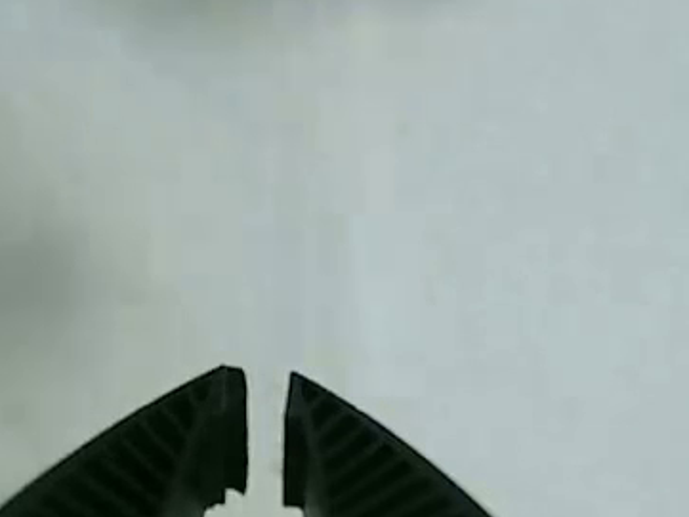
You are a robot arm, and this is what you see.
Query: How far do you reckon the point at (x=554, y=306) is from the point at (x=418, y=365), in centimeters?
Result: approx. 3 cm
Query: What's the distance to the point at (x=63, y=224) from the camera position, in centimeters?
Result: approx. 17 cm
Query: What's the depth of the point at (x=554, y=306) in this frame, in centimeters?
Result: approx. 18 cm
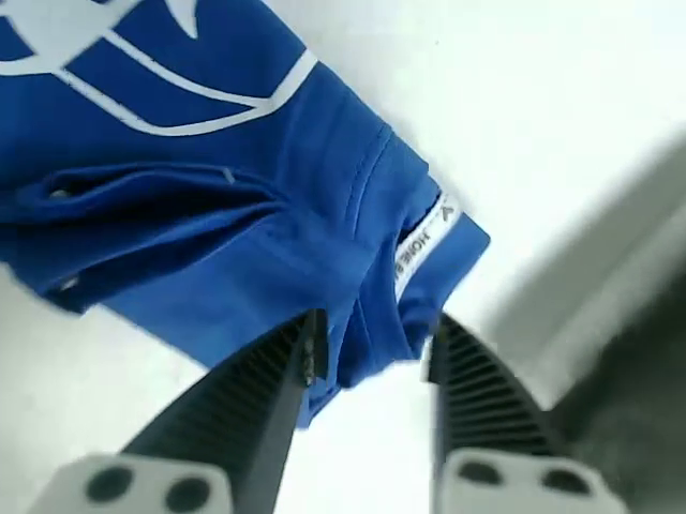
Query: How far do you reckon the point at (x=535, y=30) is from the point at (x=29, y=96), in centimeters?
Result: approx. 17 cm
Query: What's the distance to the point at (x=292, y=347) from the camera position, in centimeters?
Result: approx. 12 cm
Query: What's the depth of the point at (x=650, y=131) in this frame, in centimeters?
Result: approx. 18 cm
